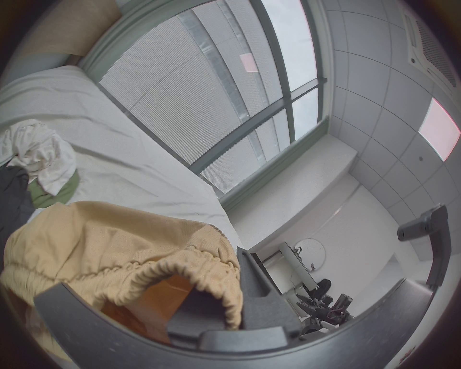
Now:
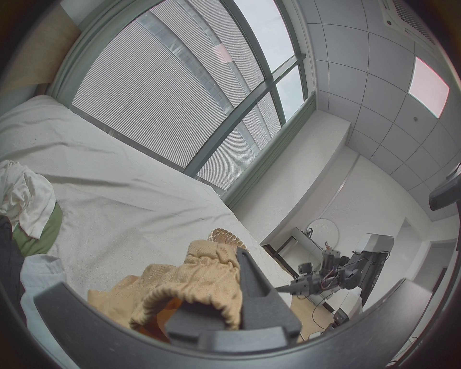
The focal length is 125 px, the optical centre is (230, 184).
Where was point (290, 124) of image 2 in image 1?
[299, 142]
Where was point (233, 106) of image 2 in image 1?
[249, 114]
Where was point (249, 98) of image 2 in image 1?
[266, 111]
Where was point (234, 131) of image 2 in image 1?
[245, 138]
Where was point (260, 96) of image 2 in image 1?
[276, 110]
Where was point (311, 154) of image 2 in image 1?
[313, 175]
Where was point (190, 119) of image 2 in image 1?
[205, 119]
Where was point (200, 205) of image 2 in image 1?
[198, 200]
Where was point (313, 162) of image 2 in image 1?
[313, 183]
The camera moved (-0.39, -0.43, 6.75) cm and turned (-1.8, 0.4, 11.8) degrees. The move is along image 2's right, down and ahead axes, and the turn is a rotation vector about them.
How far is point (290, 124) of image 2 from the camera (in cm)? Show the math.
In image 1: (299, 142)
Lens distortion: too large to triangulate
Depth ≈ 184.0 cm
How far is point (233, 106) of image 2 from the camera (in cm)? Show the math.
In image 1: (249, 114)
Lens distortion: too large to triangulate
Depth ≈ 135.3 cm
